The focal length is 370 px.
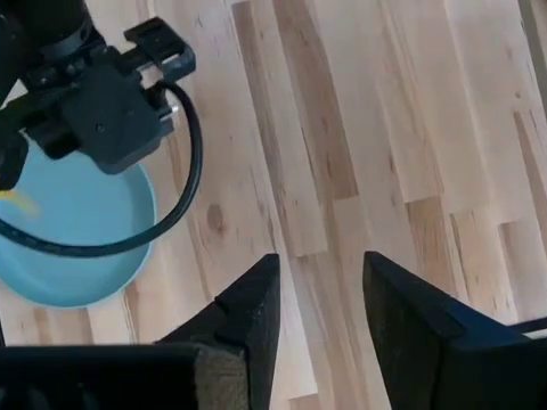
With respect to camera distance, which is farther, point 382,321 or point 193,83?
point 193,83

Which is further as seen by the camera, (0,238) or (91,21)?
(0,238)

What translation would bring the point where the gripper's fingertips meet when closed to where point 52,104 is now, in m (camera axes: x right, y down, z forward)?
(-0.159, -0.085, 0.137)

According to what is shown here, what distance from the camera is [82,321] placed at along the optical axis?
0.402 m

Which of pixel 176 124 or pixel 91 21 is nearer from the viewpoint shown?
pixel 91 21

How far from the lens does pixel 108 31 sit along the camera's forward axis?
407mm

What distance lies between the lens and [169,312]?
0.397 metres

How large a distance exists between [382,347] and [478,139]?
367 mm

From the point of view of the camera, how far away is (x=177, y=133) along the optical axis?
1.315ft

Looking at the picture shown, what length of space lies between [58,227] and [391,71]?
1.293 feet

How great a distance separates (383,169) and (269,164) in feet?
0.397

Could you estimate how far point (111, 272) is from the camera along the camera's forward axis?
39.6cm

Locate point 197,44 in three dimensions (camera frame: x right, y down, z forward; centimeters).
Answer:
(-8.1, -17.3, 40.1)

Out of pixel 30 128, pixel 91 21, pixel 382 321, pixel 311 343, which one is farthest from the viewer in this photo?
pixel 311 343

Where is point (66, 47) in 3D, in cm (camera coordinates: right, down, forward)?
(-12.3, -9.4, 22.3)

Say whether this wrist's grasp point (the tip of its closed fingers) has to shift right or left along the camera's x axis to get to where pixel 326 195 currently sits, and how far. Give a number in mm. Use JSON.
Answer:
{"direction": "right", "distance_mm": 42}

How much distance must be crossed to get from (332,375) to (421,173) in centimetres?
23.4

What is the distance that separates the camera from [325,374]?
38.8 cm

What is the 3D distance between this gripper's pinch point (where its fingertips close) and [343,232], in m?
0.287

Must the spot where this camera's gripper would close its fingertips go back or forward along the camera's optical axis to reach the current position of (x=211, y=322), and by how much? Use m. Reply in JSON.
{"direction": "back", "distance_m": 0.043}

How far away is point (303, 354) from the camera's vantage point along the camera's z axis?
0.389 metres

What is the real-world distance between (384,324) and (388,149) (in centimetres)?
33.0

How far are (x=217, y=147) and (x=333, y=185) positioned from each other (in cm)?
13.0

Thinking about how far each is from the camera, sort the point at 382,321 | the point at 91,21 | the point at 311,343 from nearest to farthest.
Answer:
1. the point at 382,321
2. the point at 91,21
3. the point at 311,343

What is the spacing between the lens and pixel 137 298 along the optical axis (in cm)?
39.9

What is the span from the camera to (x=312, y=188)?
1.286ft

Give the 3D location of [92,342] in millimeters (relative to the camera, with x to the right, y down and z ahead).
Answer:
(-193, 147, 401)
